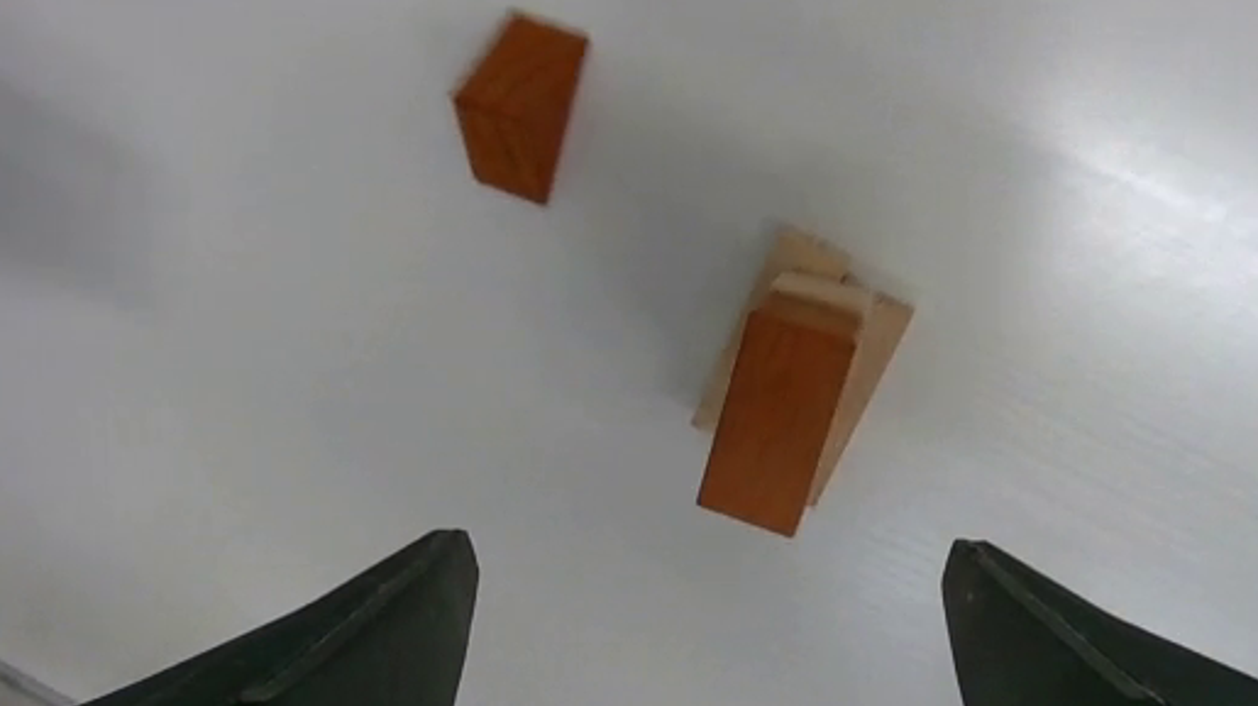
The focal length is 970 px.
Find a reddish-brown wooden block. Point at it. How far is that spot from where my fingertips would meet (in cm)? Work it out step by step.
Where the fingertips would meet: pixel (700, 560), depth: about 14.9 cm
Reddish-brown wooden block: pixel (514, 101), depth: about 30.1 cm
Forward = object depth - fingertip depth = 30.1 - 14.9 = 15.2 cm
Right of the fingertips: about -6.1 cm
Down from the fingertips: about -12.1 cm
Total distance = sqrt(forward^2 + right^2 + down^2) = sqrt(15.2^2 + (-6.1)^2 + (-12.1)^2) = 20.4 cm
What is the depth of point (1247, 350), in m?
0.29
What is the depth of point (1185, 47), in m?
0.27
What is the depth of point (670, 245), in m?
0.33
